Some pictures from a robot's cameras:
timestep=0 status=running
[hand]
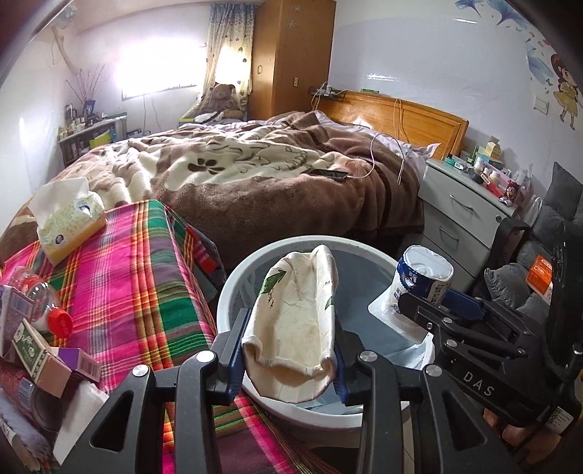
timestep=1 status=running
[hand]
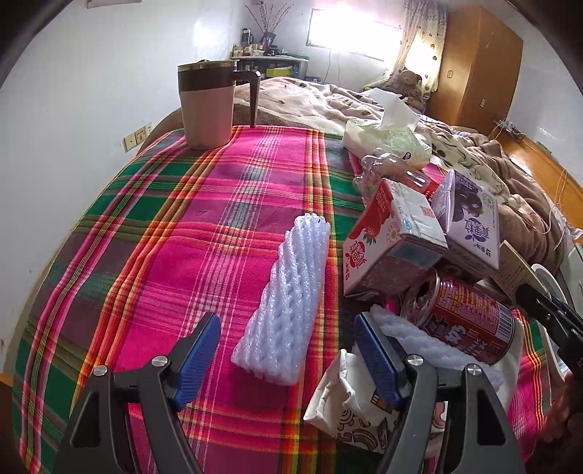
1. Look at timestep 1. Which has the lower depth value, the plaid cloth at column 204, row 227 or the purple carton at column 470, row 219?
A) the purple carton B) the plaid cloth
A
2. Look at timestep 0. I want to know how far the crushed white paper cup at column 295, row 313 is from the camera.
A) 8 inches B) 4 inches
B
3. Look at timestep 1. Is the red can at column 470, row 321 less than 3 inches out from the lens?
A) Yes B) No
B
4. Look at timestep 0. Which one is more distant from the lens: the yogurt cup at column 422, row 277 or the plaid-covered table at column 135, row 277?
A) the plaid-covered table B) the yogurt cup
A
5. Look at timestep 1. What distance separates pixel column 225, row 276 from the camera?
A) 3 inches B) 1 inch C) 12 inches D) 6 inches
D
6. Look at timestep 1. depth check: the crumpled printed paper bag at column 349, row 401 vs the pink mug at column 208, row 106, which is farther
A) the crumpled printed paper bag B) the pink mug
B
